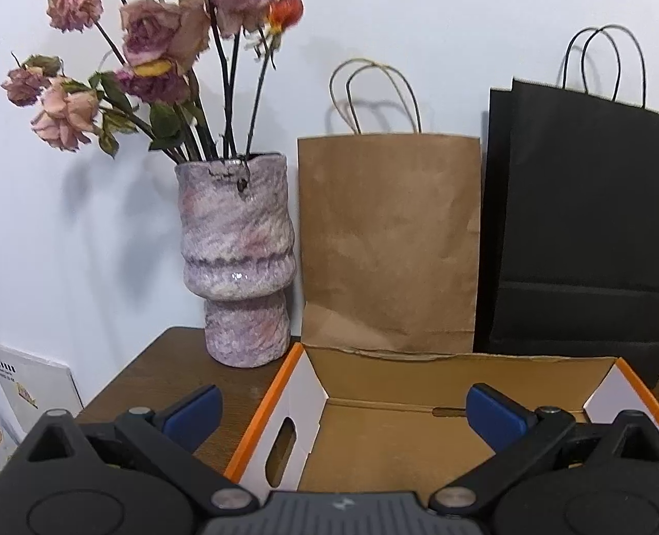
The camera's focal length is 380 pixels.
In camera coordinates, the open cardboard box at (296, 412) has a depth of 30.5 cm.
In camera coordinates, the black paper bag at (589, 227) has a depth of 31.8 cm.
In camera coordinates, the brown paper bag at (389, 243) has a depth of 41.1 cm.
In camera coordinates, the spot at pixel (587, 310) has a depth of 34.0 cm.
In camera coordinates, the spot at pixel (192, 180) has a depth of 36.3 cm.
In camera coordinates, the spot at pixel (275, 10) has a depth of 21.1 cm.
The spot at pixel (107, 203) sits deeper in the scene than the spot at pixel (493, 376), by 20.6 cm.
